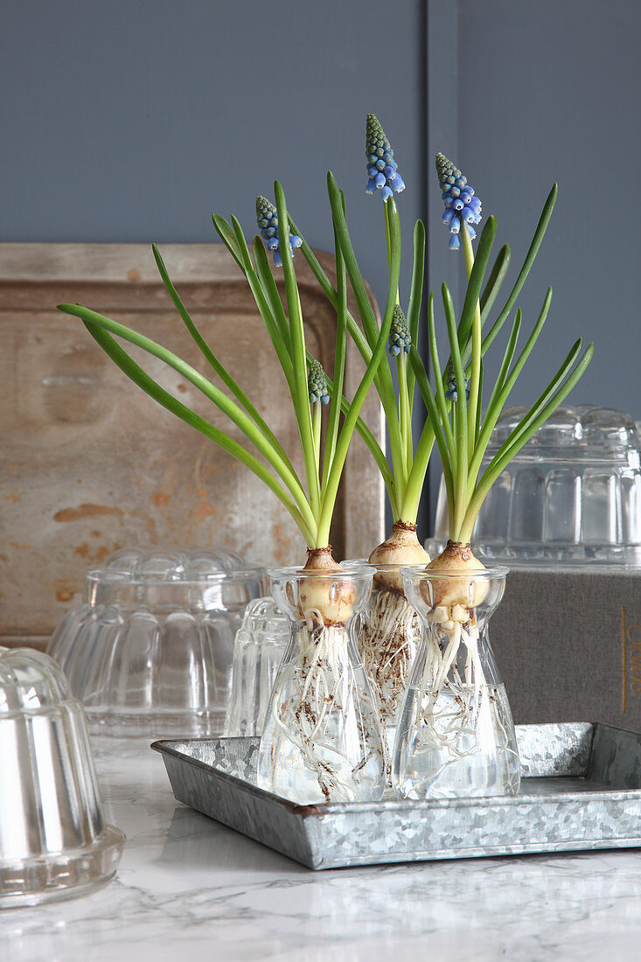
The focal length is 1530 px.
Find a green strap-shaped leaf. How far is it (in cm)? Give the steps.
Position in the image: (198, 424)
Endpoints: (83, 323), (314, 526)
Apparent span = √((314 − 83)² + (526 − 323)²) = 308 px
Actual span ≈ 13.2 cm
Distance from the camera = focal length × actual span / apparent span = 1530 × 13.2 / 308 = 65.6 cm
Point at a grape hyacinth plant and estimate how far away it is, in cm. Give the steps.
Position in the image: (456, 582)
Endpoints: (447, 794), (456, 169)
Apparent span = √((456 − 447)² + (794 − 169)²) = 625 px
Actual span ≈ 25.7 cm
Distance from the camera = focal length × actual span / apparent span = 1530 × 25.7 / 625 = 62.9 cm
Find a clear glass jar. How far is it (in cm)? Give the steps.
Position in the image: (322, 695)
Endpoints: (317, 573), (322, 801)
Apparent span = √((322 − 317)² + (801 − 573)²) = 228 px
Actual span ≈ 9.3 cm
Distance from the camera = focal length × actual span / apparent span = 1530 × 9.3 / 228 = 62.4 cm
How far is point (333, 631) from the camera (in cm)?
62.7
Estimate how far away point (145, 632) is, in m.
0.950
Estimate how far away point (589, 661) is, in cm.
89.5
